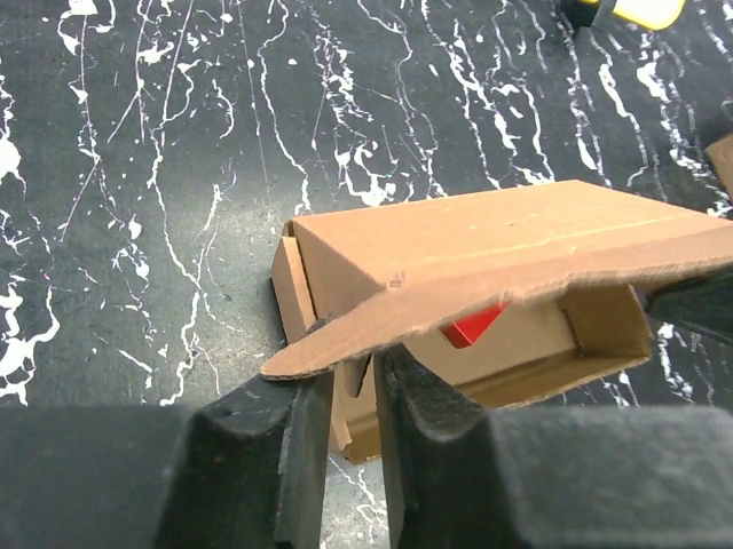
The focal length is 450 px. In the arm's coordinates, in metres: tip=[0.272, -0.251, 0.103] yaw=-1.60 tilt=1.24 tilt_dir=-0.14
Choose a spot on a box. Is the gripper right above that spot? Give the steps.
Box: pixel (558, 345)
Spot straight below the gripper: (299, 371)
Error right in the image ≈ 0.157 m
Error up in the image ≈ 0.024 m
Image right, in the arm's axes = (cos(yaw), sin(yaw)) = (cos(-1.60), sin(-1.60)) = (-0.029, -1.000)
Image up, in the arm's axes = (-sin(yaw), cos(yaw)) = (1.000, -0.029)
Move = error right × image right + error up × image up = 0.157 × (-0.029, -1.000) + 0.024 × (1.000, -0.029) = (0.019, -0.158) m
Target = tip + move = (0.272, -0.251) + (0.019, -0.158) = (0.291, -0.409) m
Distance to move = √(0.019² + (-0.158)²) = 0.159 m
Lined up (within 0.02 m)? 0.159 ≥ 0.02, so no
